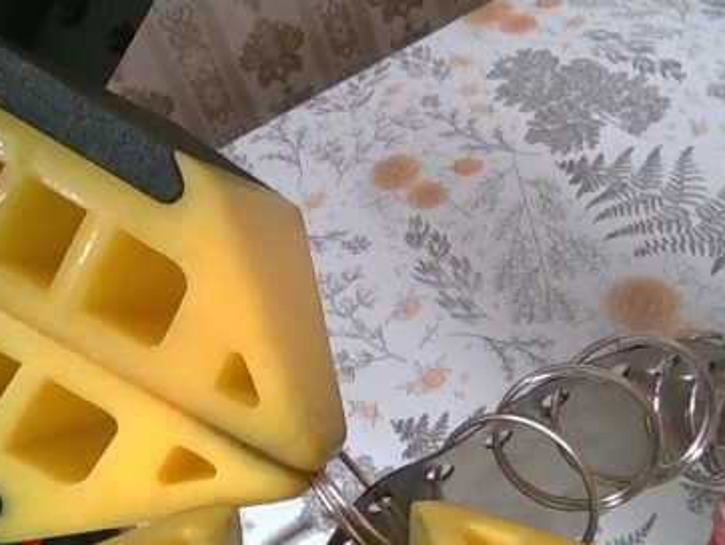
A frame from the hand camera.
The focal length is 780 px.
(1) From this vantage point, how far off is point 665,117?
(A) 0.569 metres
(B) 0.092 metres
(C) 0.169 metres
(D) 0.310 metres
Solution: A
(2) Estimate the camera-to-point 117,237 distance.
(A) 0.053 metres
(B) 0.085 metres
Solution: B
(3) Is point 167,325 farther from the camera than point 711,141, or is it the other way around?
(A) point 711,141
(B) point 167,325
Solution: A
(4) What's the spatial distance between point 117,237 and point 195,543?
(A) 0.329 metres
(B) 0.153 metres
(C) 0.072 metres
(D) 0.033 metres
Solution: D
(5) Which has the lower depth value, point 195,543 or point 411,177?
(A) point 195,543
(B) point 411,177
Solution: A
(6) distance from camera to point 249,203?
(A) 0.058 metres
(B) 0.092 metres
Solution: B
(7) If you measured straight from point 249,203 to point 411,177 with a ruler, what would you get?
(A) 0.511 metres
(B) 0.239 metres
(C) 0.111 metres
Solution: A
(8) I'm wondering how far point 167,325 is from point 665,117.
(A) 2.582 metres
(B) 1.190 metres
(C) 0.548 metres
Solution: C
